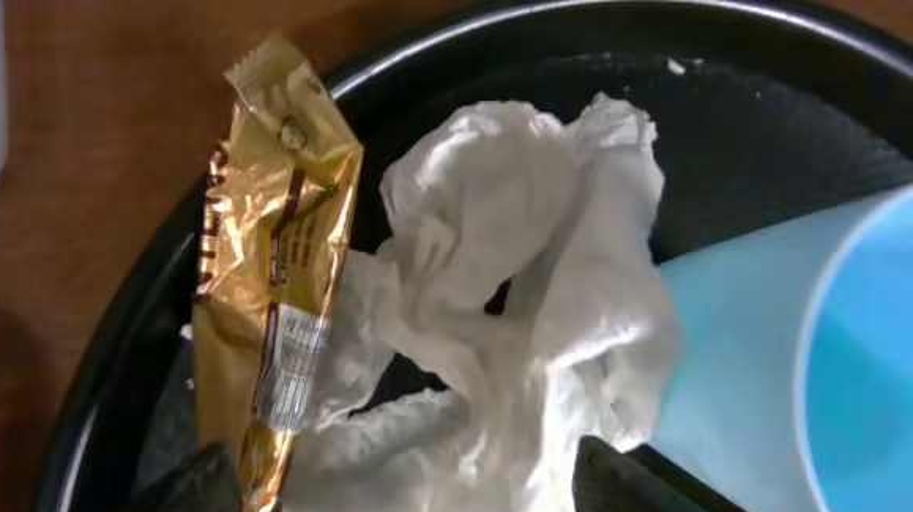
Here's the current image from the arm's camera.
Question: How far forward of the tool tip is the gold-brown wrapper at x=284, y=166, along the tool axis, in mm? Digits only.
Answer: 48

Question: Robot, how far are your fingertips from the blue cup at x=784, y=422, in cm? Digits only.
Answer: 6.3

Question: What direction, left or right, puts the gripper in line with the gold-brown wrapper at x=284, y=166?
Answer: left

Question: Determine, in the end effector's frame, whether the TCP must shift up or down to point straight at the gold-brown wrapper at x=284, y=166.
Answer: up

